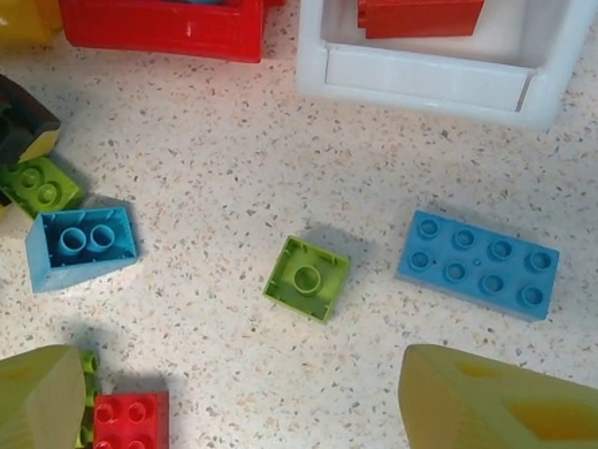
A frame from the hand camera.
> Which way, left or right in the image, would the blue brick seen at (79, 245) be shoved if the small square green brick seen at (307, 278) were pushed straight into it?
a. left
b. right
a
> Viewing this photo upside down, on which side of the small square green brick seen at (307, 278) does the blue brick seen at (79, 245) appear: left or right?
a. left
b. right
b
